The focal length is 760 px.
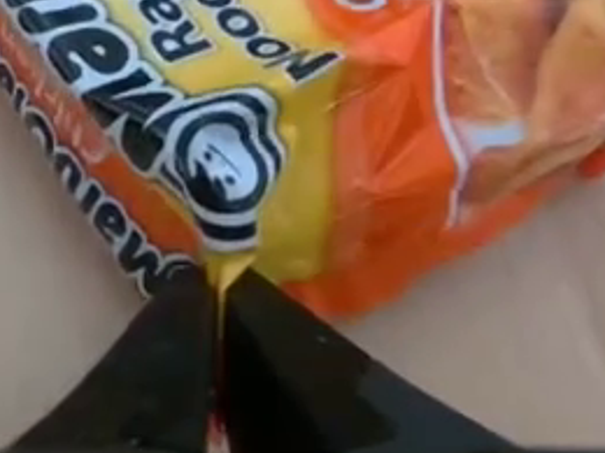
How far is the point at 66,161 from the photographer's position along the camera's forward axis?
114 millimetres

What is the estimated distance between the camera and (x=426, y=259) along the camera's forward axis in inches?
5.13

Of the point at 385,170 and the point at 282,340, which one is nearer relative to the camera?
the point at 282,340

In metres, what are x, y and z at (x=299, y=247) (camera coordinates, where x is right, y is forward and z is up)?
(-0.001, 0.112, -0.003)

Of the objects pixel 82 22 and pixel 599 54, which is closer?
pixel 82 22

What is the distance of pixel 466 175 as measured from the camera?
12.1 cm

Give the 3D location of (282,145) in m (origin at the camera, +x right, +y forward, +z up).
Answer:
(-0.003, 0.110, 0.012)

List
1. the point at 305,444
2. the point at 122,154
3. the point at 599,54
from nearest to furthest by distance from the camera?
1. the point at 305,444
2. the point at 122,154
3. the point at 599,54

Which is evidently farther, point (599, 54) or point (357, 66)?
point (599, 54)

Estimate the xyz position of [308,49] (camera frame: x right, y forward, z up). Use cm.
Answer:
(0.1, 11.4, 2.6)

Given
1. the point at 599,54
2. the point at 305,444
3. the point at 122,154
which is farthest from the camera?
the point at 599,54

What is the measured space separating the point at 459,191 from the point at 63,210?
0.065 metres

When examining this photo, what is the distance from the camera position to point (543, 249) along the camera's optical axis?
0.520 ft

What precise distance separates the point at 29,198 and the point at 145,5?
0.041 m

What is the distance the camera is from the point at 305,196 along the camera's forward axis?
111mm

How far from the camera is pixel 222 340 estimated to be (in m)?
0.090

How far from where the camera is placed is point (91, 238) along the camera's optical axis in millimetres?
129

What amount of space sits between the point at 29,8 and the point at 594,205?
0.117 meters

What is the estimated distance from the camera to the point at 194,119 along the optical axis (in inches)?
4.14

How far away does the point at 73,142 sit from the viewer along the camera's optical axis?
11.0cm

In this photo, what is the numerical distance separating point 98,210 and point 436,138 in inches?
2.05

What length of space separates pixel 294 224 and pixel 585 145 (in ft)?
0.177

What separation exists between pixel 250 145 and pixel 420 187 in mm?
27
